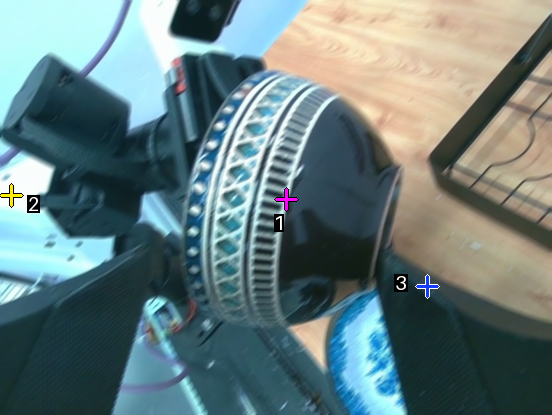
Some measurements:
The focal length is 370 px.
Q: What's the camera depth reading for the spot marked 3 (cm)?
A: ~10.1 cm
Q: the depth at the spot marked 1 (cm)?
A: ~11.7 cm
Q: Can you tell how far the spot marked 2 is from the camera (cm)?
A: ~30.9 cm
